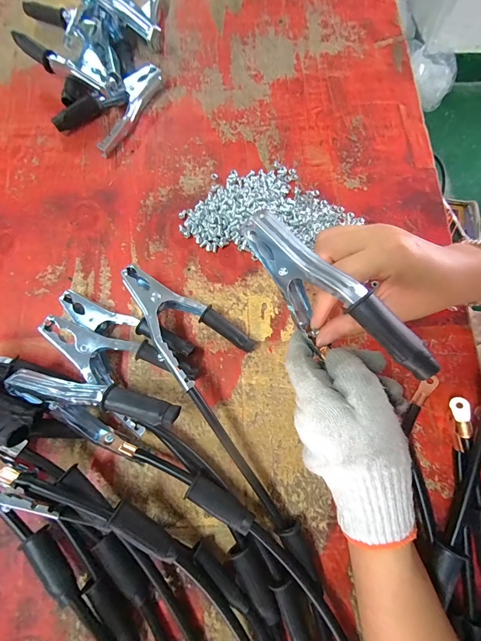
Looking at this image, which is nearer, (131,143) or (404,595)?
(404,595)

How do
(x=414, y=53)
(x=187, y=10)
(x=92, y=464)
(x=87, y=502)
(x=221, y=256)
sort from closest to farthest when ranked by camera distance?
(x=87, y=502) < (x=92, y=464) < (x=221, y=256) < (x=187, y=10) < (x=414, y=53)

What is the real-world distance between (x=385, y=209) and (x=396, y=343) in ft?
0.814

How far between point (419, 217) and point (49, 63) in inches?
19.48

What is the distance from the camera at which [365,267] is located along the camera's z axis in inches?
7.84

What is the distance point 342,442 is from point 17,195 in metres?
0.444

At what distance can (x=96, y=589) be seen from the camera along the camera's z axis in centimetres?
24.9

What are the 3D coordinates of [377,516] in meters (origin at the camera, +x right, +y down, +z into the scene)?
(0.086, 0.123, 0.190)

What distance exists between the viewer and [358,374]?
0.678ft

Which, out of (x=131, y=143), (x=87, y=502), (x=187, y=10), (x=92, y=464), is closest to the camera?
(x=87, y=502)

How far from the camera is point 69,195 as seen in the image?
36.9 centimetres

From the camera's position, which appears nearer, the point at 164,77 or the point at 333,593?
the point at 333,593

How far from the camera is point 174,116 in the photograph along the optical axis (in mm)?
399

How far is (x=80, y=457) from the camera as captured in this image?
0.955 ft

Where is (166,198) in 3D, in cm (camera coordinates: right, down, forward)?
(-8.9, -14.8, 36.6)

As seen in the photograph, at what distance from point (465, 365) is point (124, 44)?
577 mm

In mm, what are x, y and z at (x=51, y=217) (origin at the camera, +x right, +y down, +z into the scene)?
(-226, -123, 361)

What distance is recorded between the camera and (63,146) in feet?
1.279

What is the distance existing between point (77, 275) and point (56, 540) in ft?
0.839

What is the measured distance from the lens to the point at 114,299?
13.12 inches

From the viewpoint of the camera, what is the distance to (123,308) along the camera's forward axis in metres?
0.330

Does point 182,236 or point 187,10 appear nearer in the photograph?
point 182,236

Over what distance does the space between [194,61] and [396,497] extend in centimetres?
56.0
